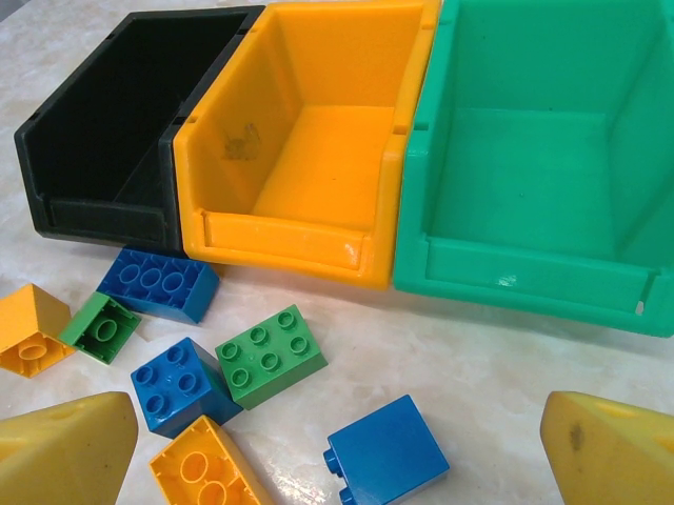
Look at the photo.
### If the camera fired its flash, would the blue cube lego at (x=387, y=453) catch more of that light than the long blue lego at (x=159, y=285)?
yes

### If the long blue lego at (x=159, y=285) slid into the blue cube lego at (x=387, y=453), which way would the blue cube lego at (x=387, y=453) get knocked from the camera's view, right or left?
right

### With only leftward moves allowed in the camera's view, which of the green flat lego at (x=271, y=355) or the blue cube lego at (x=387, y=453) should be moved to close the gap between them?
the blue cube lego

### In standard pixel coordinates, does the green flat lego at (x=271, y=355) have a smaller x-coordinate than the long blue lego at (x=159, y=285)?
no

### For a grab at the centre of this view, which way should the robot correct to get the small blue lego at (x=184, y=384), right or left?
left

